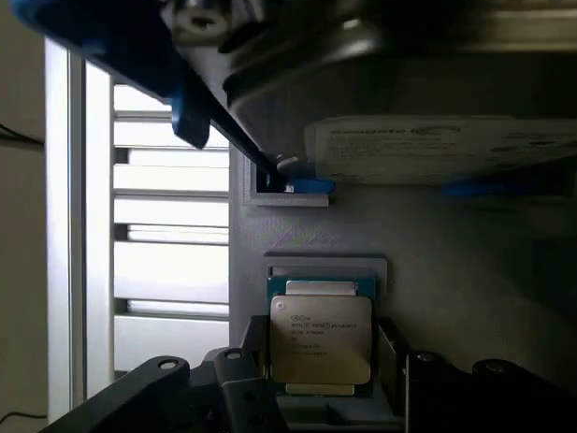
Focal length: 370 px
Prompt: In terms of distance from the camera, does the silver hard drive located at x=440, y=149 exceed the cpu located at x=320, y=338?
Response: No.

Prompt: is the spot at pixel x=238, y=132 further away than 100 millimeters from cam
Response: No.

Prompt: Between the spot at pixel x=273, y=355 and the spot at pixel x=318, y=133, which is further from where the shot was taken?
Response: The spot at pixel x=273, y=355.

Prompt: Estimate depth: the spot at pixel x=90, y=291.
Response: Around 190 millimeters.

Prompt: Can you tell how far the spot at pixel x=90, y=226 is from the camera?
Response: Around 189 millimeters.

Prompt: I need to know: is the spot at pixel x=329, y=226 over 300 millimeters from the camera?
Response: No.

